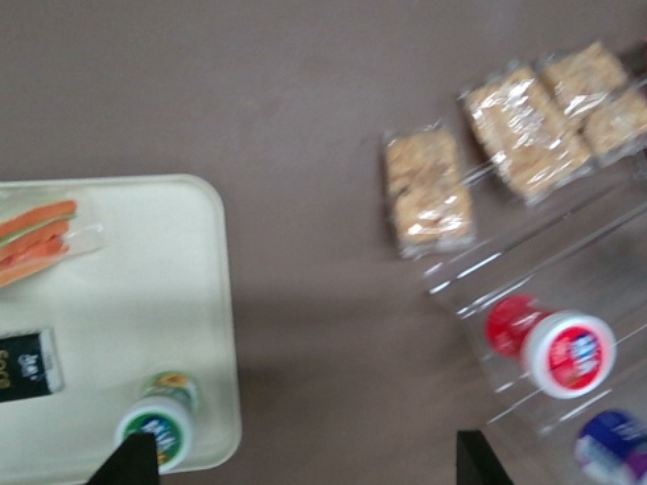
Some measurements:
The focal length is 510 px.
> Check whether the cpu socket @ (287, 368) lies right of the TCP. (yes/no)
This photo doesn't show any cpu socket.
